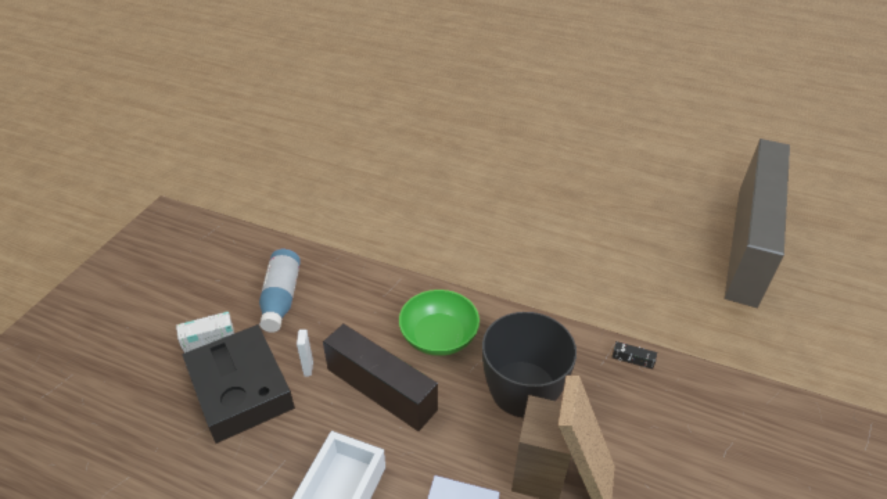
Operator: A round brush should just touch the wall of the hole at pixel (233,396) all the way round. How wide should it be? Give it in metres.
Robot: About 0.033 meters.
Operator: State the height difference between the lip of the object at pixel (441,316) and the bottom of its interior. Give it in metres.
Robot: About 0.031 meters.
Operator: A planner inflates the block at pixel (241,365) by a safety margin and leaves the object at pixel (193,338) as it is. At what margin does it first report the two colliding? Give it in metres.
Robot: About 0.018 meters.
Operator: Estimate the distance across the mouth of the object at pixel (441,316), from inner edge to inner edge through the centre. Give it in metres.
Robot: About 0.114 meters.
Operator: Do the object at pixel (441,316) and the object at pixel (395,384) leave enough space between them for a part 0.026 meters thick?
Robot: Yes.
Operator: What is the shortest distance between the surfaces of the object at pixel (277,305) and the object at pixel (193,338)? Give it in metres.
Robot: About 0.039 meters.
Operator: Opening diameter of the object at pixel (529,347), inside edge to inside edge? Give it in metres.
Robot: About 0.119 meters.
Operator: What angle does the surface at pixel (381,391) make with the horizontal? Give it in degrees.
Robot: About 90 deg.
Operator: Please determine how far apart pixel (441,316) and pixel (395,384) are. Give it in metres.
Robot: About 0.192 meters.
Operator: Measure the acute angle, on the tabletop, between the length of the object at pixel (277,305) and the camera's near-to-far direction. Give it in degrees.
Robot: About 1 deg.
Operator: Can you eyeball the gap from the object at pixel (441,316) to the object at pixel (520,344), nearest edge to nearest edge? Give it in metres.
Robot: About 0.041 meters.
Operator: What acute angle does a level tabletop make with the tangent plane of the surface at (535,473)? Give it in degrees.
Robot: About 90 deg.
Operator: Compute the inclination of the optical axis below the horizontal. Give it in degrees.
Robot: About 43 deg.
